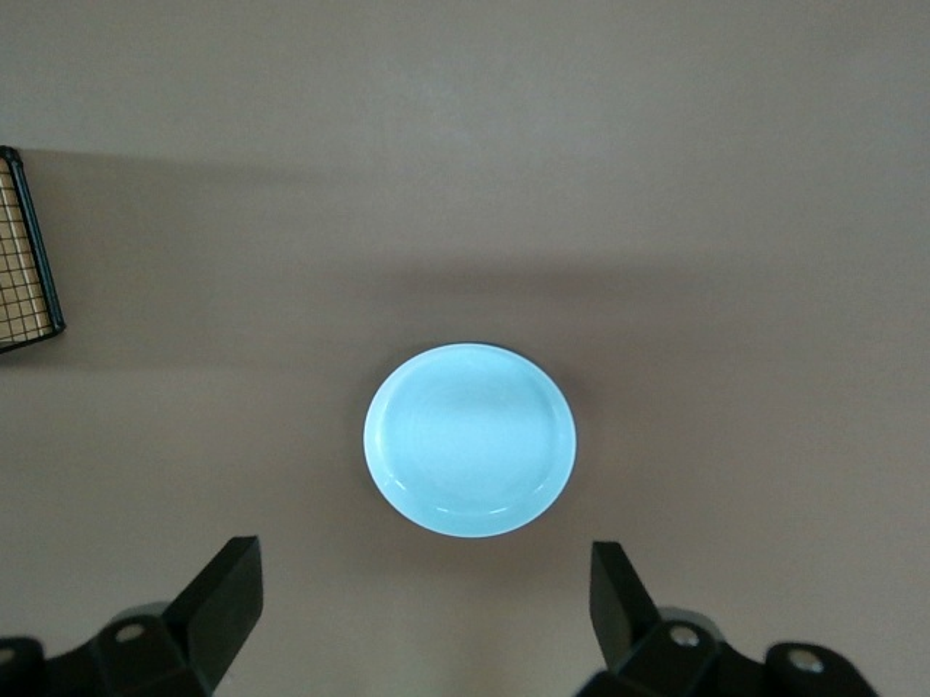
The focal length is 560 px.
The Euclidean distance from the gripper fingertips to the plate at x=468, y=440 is 14 in.
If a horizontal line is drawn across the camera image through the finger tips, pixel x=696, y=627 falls below it.
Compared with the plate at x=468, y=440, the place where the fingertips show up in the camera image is lower.
